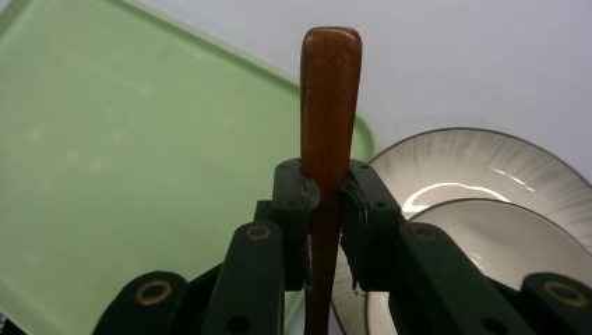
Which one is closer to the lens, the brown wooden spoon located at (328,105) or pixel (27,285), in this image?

brown wooden spoon located at (328,105)

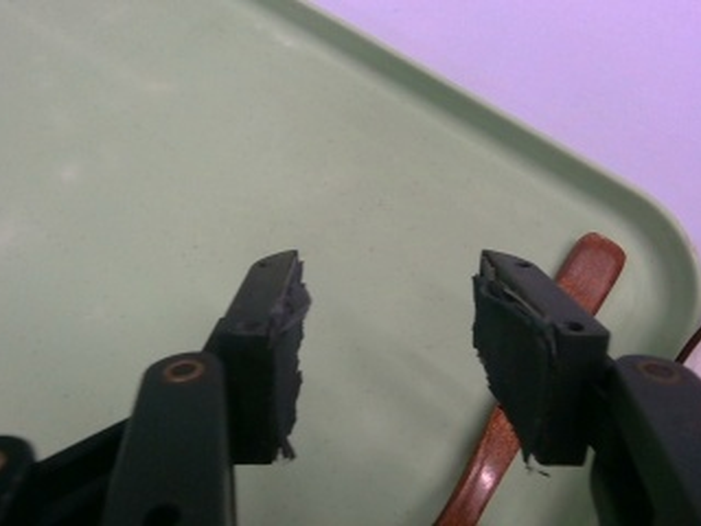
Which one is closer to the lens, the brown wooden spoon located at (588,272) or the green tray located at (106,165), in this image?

brown wooden spoon

